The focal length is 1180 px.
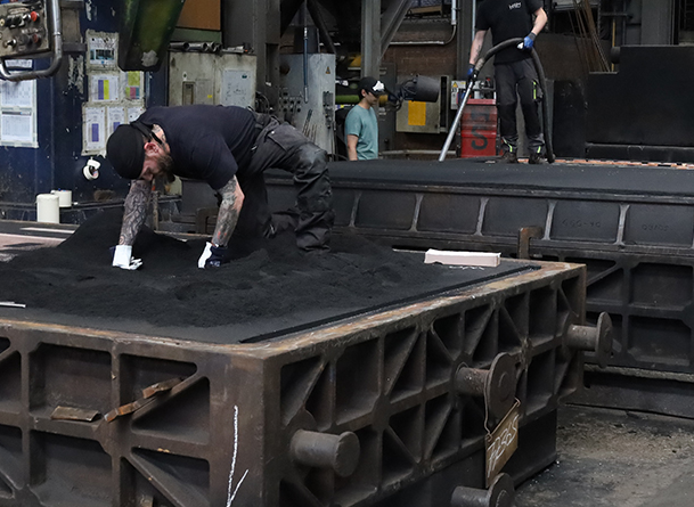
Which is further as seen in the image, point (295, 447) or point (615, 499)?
point (615, 499)

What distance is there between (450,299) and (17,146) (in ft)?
20.5

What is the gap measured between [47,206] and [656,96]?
16.6 ft

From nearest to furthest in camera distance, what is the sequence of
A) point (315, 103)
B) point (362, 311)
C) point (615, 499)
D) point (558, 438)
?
point (362, 311), point (615, 499), point (558, 438), point (315, 103)

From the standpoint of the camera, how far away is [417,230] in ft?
22.3

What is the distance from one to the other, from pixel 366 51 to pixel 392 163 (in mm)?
5603

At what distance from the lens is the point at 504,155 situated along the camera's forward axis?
10.2 meters

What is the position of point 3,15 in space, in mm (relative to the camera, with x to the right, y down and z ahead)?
(-1326, -921, 4566)

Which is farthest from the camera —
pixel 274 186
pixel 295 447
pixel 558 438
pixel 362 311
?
pixel 274 186

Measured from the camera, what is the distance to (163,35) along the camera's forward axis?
5081 millimetres

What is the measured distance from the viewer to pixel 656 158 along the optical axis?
9.93m

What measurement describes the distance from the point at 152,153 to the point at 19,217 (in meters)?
5.11

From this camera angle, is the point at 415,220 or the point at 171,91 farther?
the point at 171,91

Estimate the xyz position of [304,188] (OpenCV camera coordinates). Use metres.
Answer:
(-0.20, -0.30, 5.50)

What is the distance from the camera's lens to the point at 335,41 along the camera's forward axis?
15.1 metres

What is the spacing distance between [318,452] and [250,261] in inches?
54.8

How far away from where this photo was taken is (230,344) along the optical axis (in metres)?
3.36

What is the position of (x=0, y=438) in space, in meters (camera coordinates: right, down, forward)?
(-1.11, 0.59, 3.82)

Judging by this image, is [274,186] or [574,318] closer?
[574,318]

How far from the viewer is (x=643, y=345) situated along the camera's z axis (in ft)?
20.6

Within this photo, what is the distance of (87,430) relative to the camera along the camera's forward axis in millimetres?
3510

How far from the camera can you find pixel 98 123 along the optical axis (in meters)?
9.78

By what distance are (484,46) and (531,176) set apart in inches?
99.7
